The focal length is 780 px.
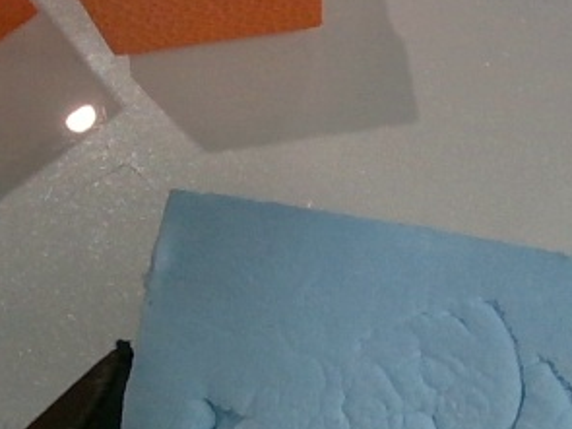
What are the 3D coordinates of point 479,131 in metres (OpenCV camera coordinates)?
(0.053, -0.023, 0.209)

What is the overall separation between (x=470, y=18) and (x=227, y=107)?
0.074 m

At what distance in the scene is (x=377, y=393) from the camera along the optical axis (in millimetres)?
77

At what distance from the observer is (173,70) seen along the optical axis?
0.218 meters

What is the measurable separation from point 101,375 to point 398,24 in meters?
0.154

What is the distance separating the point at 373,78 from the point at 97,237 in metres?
0.086

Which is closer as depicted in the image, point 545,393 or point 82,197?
point 545,393

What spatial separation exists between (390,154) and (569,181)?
49 millimetres

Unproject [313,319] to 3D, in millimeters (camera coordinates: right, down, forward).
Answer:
(3, 11, 79)

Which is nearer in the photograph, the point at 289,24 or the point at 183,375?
the point at 183,375

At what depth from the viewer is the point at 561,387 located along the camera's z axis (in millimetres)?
76

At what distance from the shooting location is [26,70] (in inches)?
8.66

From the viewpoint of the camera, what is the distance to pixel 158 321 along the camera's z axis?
0.080 meters

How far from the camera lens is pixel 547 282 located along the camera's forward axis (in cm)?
7.9

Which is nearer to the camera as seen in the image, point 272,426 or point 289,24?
point 272,426

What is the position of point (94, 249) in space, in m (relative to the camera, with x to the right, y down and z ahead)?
(-0.050, 0.009, 0.206)

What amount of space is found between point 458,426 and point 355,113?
5.68 inches

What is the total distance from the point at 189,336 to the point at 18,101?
6.24 inches

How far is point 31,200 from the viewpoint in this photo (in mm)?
210

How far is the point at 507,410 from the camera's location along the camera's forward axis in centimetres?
7.6

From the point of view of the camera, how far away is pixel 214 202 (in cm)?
8.3
